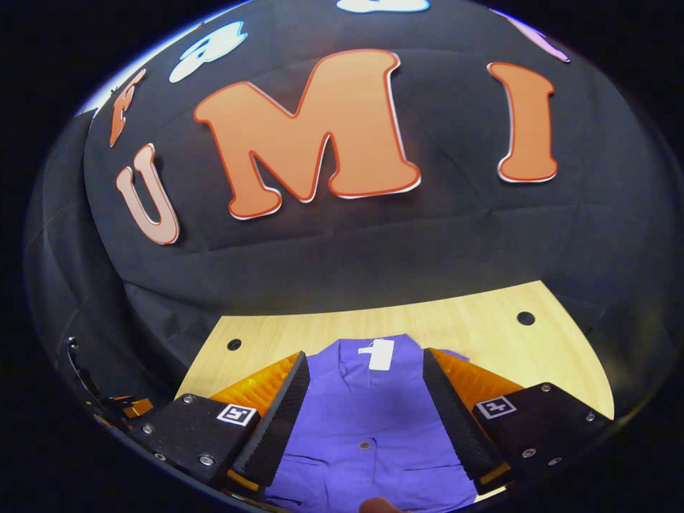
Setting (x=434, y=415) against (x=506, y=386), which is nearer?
(x=506, y=386)

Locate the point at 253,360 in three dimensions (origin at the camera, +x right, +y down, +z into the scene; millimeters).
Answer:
(-247, 316, 532)

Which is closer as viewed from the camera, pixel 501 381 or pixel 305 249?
pixel 501 381

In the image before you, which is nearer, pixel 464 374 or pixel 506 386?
pixel 506 386

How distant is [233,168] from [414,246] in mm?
388

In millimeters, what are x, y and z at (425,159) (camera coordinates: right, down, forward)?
(130, -177, 318)

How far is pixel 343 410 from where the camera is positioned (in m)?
0.35

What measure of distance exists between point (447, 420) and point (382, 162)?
14.17 inches

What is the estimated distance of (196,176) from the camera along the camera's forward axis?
359 millimetres

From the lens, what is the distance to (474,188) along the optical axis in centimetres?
34.4

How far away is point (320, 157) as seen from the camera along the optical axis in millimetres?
327

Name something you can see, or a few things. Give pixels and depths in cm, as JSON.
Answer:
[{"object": "tag", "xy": [380, 354], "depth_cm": 47.7}, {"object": "shirt", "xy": [363, 420], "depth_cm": 32.0}, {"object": "table", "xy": [483, 335], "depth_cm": 44.5}]

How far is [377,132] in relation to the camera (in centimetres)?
29.2

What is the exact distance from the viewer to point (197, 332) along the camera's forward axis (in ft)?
2.21

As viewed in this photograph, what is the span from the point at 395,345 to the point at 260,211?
442mm

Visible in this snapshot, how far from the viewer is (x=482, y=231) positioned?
0.41m

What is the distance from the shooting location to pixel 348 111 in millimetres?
272

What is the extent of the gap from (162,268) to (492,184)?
89.4cm
